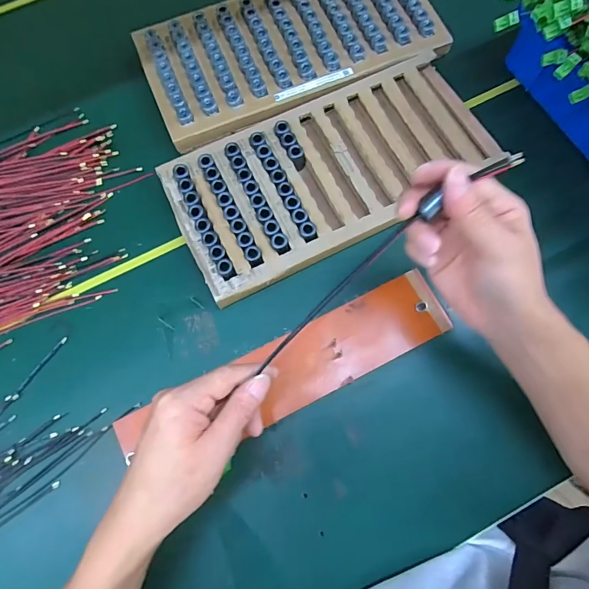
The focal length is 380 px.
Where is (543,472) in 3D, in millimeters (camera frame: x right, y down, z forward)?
(229, 163, 350)

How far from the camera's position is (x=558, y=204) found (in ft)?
1.455

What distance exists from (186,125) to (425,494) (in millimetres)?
467

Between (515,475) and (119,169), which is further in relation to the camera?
(119,169)

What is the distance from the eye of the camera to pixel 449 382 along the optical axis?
0.385m

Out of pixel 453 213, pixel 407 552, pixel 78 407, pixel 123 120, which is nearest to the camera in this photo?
pixel 453 213

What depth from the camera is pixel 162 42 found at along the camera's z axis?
0.473m

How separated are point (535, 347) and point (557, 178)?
0.834 ft

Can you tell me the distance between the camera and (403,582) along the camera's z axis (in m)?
0.327

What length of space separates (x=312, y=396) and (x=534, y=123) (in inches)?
16.12

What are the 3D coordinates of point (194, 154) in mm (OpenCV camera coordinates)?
(-113, -158, 430)

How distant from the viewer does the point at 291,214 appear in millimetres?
405

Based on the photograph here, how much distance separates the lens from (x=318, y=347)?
1.280 ft

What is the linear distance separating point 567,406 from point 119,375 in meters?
0.410

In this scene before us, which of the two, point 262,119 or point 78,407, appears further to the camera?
point 262,119

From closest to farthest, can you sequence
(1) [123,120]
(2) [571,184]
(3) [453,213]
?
1. (3) [453,213]
2. (2) [571,184]
3. (1) [123,120]

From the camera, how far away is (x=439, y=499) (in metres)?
0.360

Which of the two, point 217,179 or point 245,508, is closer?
point 245,508

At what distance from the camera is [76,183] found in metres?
0.451

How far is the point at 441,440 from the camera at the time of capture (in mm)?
375

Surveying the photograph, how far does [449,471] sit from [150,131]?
1.668ft

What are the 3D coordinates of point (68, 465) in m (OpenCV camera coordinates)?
(-0.221, 0.167, 0.374)

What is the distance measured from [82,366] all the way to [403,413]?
333 millimetres
